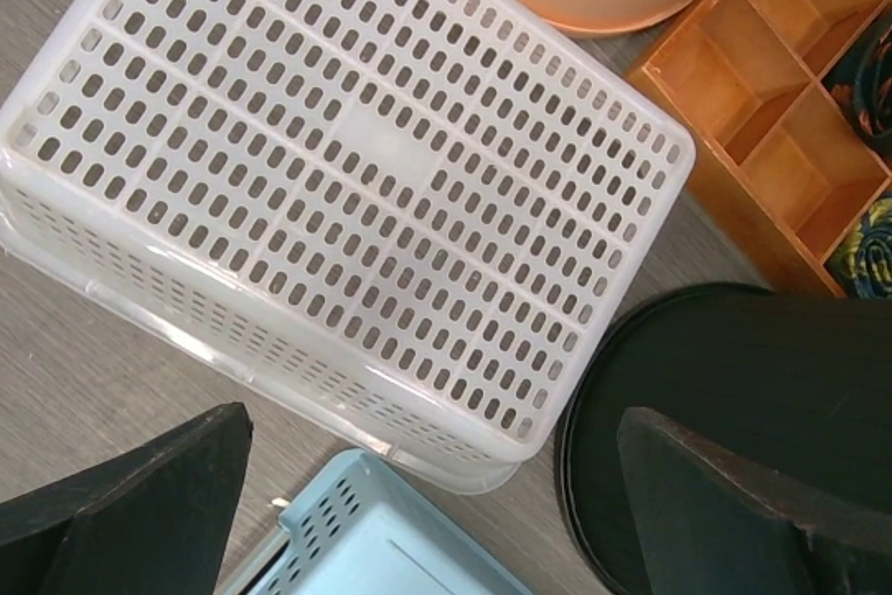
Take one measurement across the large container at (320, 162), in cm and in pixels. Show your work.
Physical span ≈ 27.4 cm
Edge pixels: (68, 12), (613, 314)
Span in the image = √((613 − 68)² + (314 − 12)²) = 623 px
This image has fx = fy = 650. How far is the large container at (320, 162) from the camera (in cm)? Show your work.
Distance = focal length × physical span ÷ span in the image = 650 × 27.4 ÷ 623 = 28.6 cm
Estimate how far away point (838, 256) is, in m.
0.418
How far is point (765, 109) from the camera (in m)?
0.437
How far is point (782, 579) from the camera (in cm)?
8.0
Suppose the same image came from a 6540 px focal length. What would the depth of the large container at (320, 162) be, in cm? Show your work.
Distance = focal length × physical span ÷ span in the image = 6540 × 27.4 ÷ 623 = 287.6 cm
